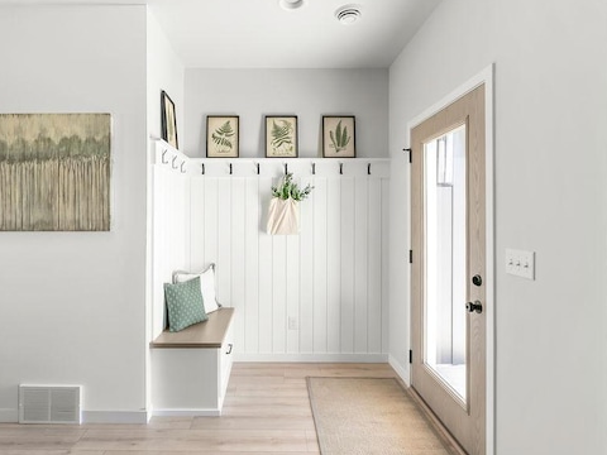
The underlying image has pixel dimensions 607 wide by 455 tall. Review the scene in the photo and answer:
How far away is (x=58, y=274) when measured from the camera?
2.76 m

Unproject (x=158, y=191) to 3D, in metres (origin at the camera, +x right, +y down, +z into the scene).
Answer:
(-0.97, -0.24, 3.02)

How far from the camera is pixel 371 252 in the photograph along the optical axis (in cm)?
403

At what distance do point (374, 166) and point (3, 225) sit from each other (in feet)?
9.28

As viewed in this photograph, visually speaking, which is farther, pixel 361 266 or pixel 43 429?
pixel 361 266

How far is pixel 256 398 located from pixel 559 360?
82.0 inches

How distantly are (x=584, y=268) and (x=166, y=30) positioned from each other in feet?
9.58

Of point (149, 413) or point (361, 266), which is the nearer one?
point (149, 413)

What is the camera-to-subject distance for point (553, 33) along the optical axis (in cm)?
176

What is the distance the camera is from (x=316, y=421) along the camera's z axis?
9.49 feet

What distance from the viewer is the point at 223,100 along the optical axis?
13.1ft

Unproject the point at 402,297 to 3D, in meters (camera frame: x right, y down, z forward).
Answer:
(0.76, 0.54, 3.62)

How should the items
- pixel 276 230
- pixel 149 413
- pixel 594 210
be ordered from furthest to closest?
pixel 276 230 > pixel 149 413 > pixel 594 210

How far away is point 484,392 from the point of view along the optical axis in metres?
2.30

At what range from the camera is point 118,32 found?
109 inches

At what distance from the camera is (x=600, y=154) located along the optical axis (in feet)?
5.02

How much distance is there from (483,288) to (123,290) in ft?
6.73

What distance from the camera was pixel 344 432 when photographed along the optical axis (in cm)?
276

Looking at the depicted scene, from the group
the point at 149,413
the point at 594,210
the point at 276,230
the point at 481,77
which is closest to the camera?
the point at 594,210

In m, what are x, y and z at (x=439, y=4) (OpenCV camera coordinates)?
(0.82, -1.36, 2.85)

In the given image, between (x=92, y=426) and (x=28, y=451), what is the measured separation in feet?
1.25

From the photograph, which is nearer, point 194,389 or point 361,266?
point 194,389

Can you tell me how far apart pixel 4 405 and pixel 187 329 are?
1199 mm
